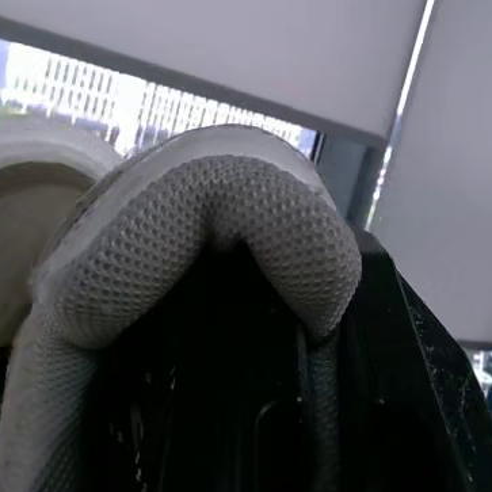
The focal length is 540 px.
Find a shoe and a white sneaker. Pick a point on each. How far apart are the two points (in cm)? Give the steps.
Shoe: at (197, 282), depth: about 6.7 cm
White sneaker: at (224, 189), depth: about 6.0 cm
Offset in the image plane: about 1.2 cm
Depth offset = 6.7 - 6.0 = 0.7 cm
Straight-line distance = sqrt(offset in the image plane^2 + depth offset^2) = sqrt(1.2^2 + 0.7^2) = 1.4 cm
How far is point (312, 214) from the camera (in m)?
0.060
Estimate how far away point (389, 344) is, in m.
0.062
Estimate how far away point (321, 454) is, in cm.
6.2
